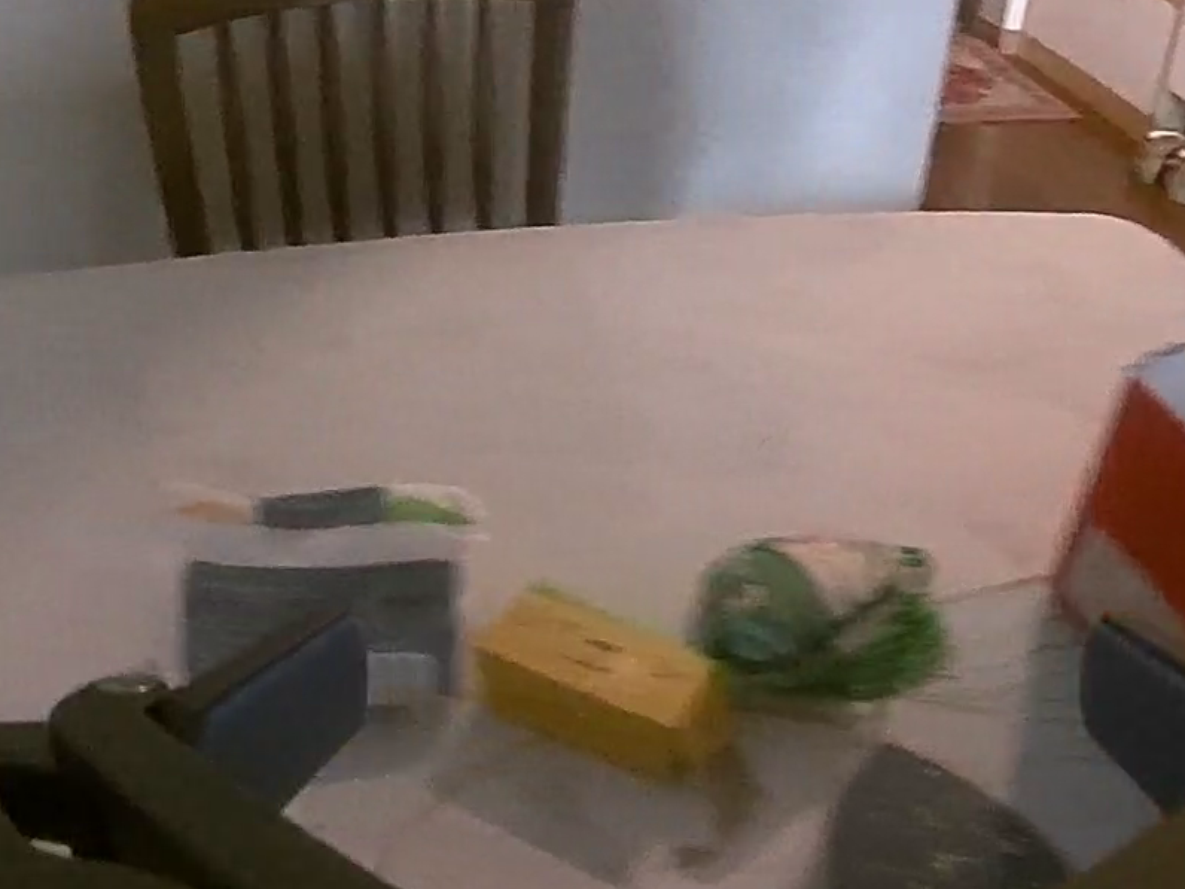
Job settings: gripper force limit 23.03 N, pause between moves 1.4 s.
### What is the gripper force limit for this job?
The gripper force limit is 23.03 N.

### Which one is deeper in the image, the wooden chair seen at 352,87 or the yellow block seen at 603,675? Answer in a sentence.
The wooden chair is the more distant one.

### How long is the yellow block seen at 603,675 physically? Tell me briefly.
Around 8.8 cm, longest side.

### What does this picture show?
It shows a blurry view of a gripper over a pale table with several objects on it, including a yellow block and a green and whitish item.

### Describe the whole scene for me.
A pale table holds a yellow block, a rounded green and whitish item, a white and dark grey container, and a red and white object at the right edge. A slatted wooden chair stands behind the table against a light wall, and a patterned rug lies on the floor at the upper right. Dark gripper fingers reach in from the lower corners, and the picture is somewhat blurry.

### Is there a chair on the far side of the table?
Yes, a chair with a slatted back stands behind the table.

